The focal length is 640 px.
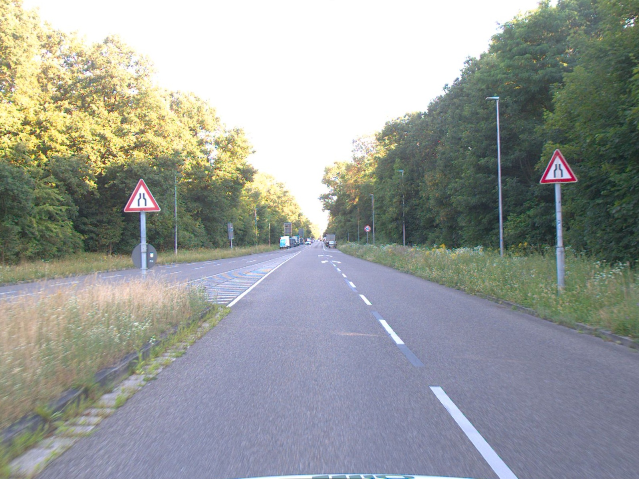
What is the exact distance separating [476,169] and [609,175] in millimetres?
17652

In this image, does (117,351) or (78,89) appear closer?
(117,351)

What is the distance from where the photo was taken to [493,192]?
123 ft

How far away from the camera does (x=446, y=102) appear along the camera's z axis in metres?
53.2

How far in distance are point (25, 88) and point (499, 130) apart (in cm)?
3358

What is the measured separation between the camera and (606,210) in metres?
22.5

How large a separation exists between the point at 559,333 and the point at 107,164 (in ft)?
174

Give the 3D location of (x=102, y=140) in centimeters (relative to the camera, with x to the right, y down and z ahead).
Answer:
(-1823, -794, 5432)

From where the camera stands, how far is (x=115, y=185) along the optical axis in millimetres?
58050

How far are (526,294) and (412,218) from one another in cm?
5213

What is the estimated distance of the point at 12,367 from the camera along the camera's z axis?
557 centimetres

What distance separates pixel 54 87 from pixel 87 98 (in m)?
3.69

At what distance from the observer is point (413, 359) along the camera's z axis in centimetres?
859

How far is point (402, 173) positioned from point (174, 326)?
2430 inches

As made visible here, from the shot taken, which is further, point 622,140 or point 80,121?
point 80,121

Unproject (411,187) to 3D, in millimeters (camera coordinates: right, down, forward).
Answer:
(9743, -5285, 68463)

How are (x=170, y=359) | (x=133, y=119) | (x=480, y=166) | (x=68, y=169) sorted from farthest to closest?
(x=133, y=119)
(x=68, y=169)
(x=480, y=166)
(x=170, y=359)

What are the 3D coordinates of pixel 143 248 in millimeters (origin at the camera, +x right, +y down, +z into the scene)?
(-18117, 826, 66652)

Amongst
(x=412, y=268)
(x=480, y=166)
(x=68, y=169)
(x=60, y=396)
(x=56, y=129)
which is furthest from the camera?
(x=56, y=129)

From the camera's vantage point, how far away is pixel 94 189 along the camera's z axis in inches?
2271

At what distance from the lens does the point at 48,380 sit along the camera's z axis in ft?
17.4

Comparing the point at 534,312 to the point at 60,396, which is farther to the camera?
the point at 534,312

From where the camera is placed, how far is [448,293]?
19011 millimetres
